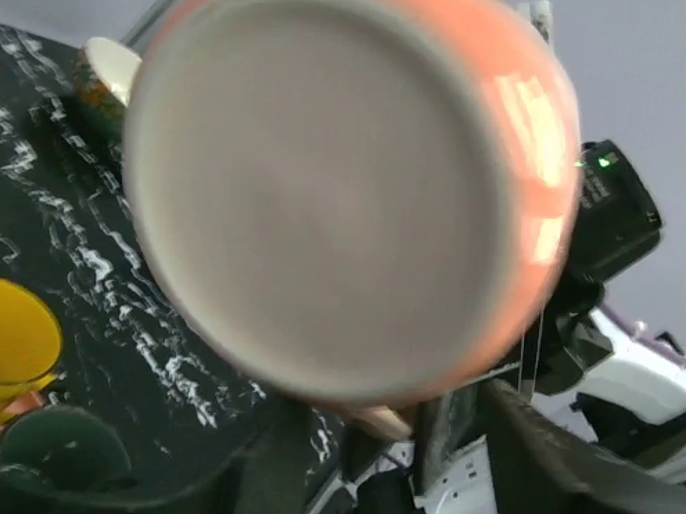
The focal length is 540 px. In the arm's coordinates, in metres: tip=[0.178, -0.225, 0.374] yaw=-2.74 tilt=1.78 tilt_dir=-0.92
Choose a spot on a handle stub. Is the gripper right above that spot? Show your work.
Handle stub: at (377, 421)
Going straight down, the gripper lands at: (363, 412)
Error right in the picture ≈ 0.003 m
Error up in the picture ≈ -0.004 m
Picture right, in the arm's axes = (cos(yaw), sin(yaw)) = (cos(-2.74), sin(-2.74)) = (-0.920, -0.391)
Picture up, in the arm's axes = (-sin(yaw), cos(yaw)) = (0.391, -0.920)
Move = error right · picture right + error up · picture up = 0.003 · (-0.920, -0.391) + (-0.004) · (0.391, -0.920) = (-0.004, 0.003) m
Goal = tip + move = (0.178, -0.225) + (-0.004, 0.003) = (0.174, -0.222) m
Distance to move = √((-0.004)² + 0.003²) = 0.005 m
Lined up (within 0.02 m)? 0.005 < 0.02, so yes
